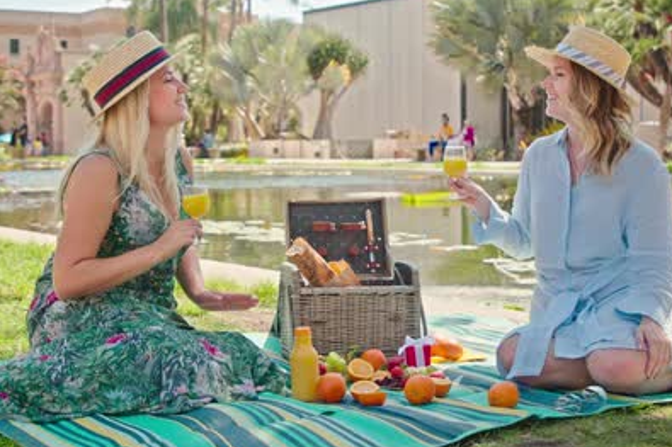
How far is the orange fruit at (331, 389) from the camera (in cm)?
403.1
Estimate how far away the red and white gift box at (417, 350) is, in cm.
451.4
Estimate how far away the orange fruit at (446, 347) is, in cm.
493.0
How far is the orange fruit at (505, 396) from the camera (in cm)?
391.4
